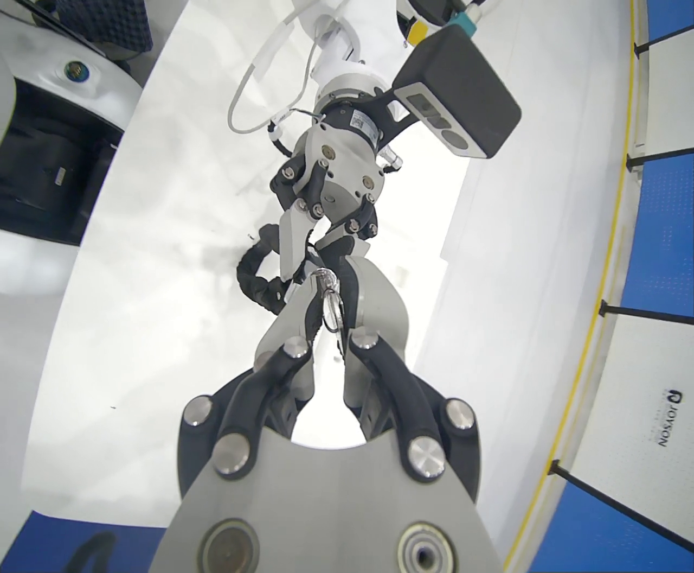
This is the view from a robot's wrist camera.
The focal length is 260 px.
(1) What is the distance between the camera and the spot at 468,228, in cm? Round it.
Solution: 143 cm.
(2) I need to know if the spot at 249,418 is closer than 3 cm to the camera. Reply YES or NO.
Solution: NO.
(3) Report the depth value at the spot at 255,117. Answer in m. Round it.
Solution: 0.40 m.
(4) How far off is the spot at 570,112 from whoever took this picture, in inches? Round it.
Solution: 67 in.
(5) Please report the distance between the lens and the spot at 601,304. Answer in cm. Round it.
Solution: 212 cm.
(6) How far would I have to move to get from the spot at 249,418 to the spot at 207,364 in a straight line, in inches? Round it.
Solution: 16 in.
